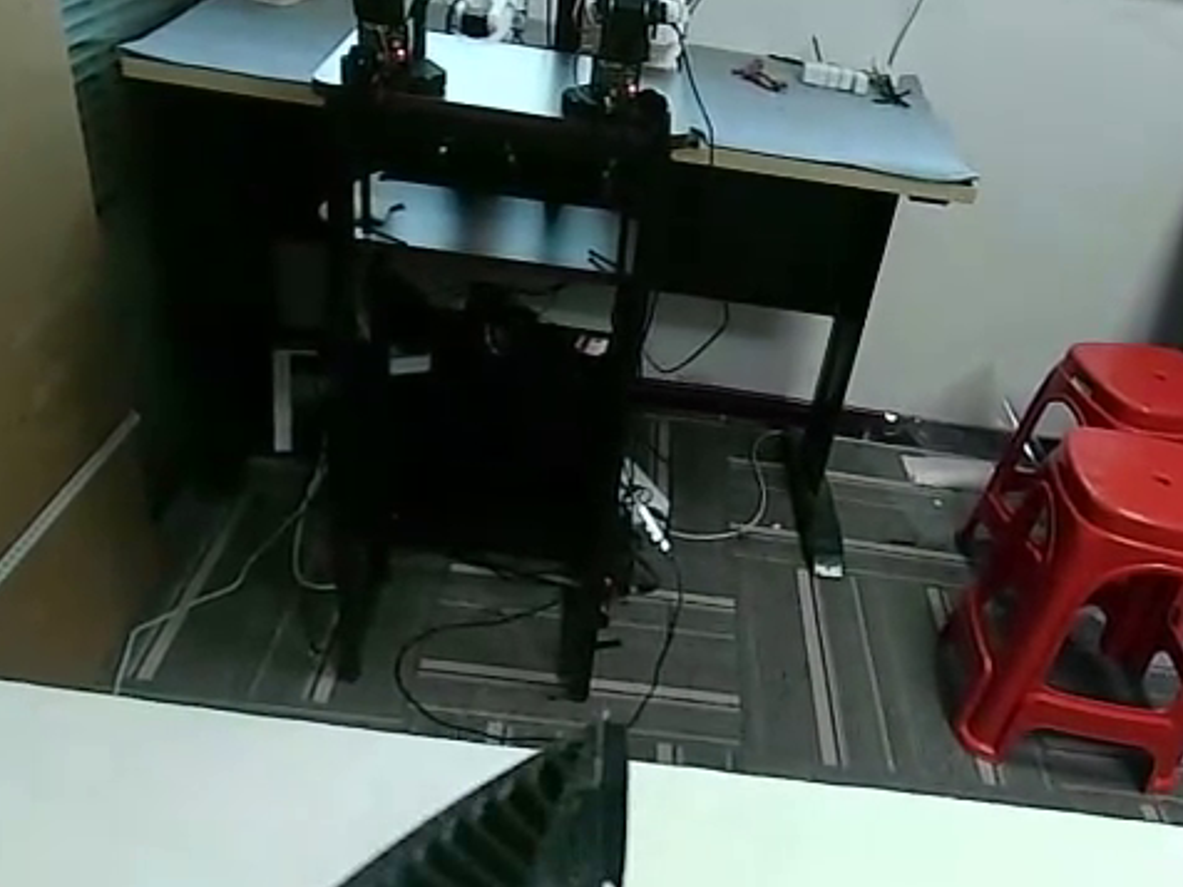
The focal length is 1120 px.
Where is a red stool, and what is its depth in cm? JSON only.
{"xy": [1149, 520], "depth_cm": 152.2}
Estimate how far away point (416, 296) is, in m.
1.75
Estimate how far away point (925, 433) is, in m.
2.41
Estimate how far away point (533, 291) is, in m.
1.83
